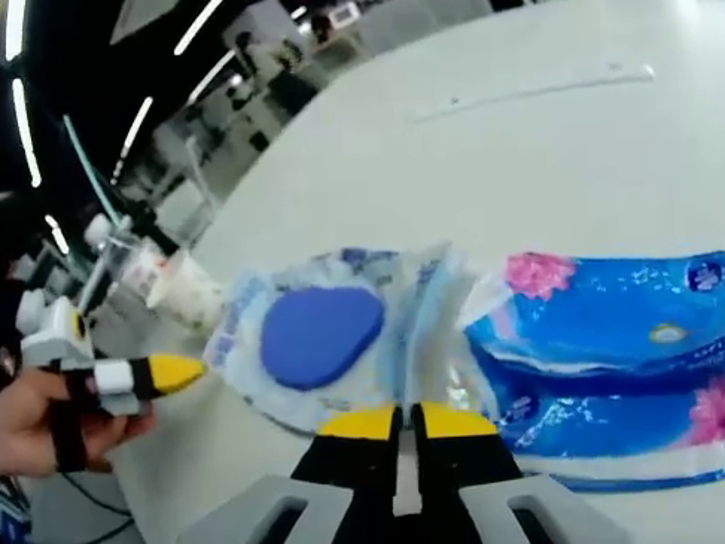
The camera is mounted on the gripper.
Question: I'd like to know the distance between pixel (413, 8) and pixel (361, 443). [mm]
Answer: 1069 millimeters

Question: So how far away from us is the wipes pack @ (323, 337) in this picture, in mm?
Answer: 193 millimeters

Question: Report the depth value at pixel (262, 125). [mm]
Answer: 3670 millimeters

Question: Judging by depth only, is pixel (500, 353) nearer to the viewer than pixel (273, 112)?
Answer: yep

